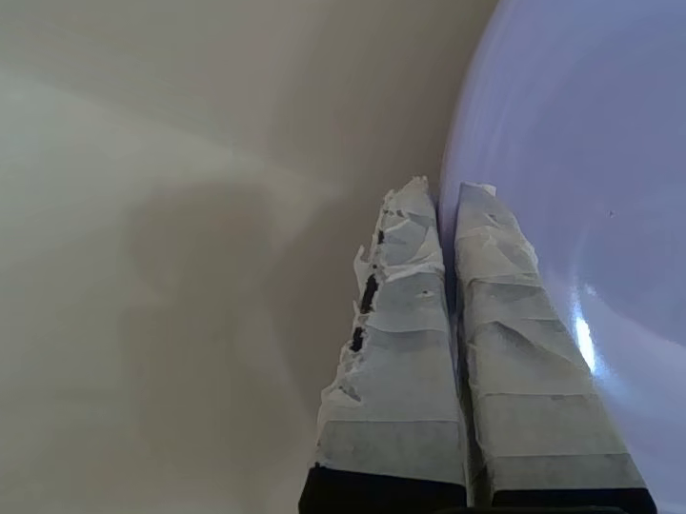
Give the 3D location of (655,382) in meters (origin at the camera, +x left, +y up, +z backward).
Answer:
(-0.089, -0.036, -0.169)

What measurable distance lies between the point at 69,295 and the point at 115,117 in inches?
1.58

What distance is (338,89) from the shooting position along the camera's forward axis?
150 mm

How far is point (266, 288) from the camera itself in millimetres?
148

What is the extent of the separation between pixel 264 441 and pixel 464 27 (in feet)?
0.38

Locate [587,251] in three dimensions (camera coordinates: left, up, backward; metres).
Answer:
(-0.066, 0.001, -0.163)

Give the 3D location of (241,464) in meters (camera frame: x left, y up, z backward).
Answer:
(0.023, -0.049, -0.148)

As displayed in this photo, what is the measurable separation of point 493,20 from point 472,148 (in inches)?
1.25

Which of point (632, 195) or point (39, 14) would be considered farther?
point (632, 195)

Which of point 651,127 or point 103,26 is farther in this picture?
point 651,127

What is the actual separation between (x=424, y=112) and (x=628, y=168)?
59mm

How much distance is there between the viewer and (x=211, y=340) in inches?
5.75

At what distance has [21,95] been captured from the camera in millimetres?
135

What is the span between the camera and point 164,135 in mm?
142

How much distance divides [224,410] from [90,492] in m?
0.03

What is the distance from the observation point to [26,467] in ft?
0.46

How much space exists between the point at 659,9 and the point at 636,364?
98 mm

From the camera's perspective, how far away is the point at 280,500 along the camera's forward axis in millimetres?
151

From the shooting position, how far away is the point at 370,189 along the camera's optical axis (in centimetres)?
15.2

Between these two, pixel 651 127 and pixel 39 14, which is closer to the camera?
pixel 39 14

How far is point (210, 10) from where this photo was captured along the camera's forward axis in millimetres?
143
